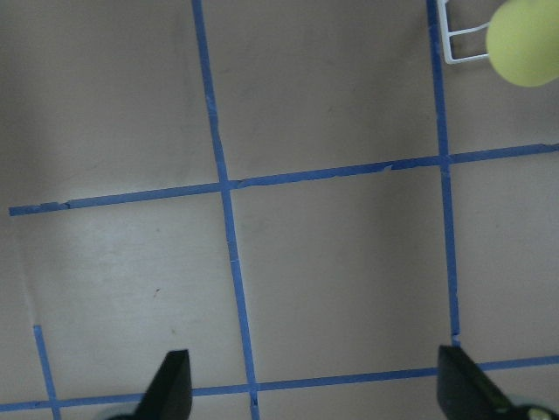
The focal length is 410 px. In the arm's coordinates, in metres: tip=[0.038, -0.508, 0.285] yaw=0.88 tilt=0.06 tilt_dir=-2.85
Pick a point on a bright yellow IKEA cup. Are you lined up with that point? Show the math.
Bright yellow IKEA cup: pixel (522, 32)
Spot straight below the gripper: (305, 240)
Gap right in the image ≈ 0.168 m
Gap up in the image ≈ 0.178 m
Image right, in the arm's axes = (cos(yaw), sin(yaw)) = (cos(0.88), sin(0.88)) = (0.637, 0.771)
Image up, in the arm's axes = (-sin(yaw), cos(yaw)) = (-0.771, 0.637)
Move = gap right · image right + gap up · image up = 0.168 · (0.637, 0.771) + 0.178 · (-0.771, 0.637) = (-0.030, 0.243) m
New position = tip + move = (0.038, -0.508) + (-0.030, 0.243) = (0.008, -0.265) m
Length of the move = √((-0.030)² + 0.243²) = 0.245 m
Lined up (within 0.02 m)? 0.245 ≥ 0.02, so no
